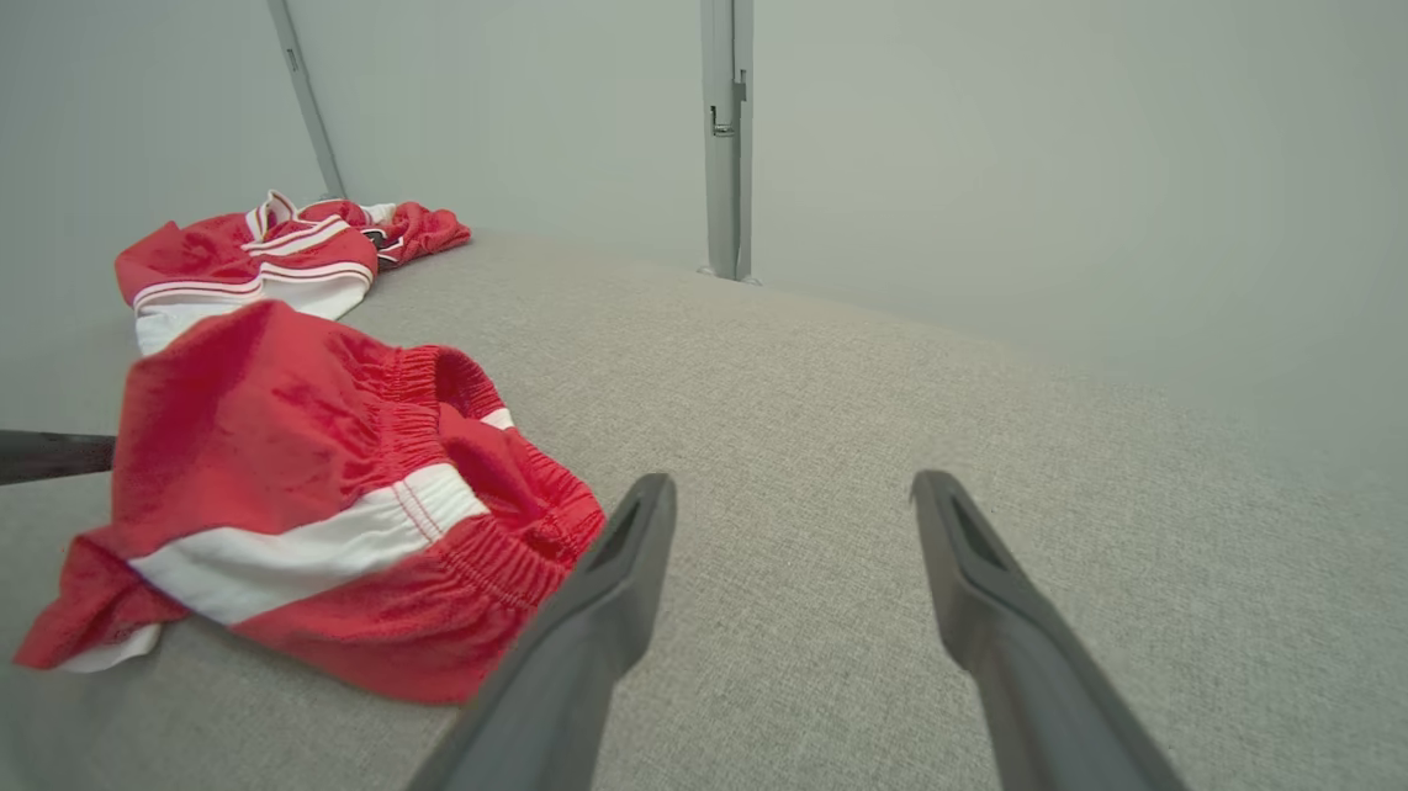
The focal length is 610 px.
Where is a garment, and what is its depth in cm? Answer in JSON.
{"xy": [349, 519], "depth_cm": 17.2}
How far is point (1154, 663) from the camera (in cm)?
19.9
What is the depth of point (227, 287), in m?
0.392
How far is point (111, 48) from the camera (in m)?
0.833
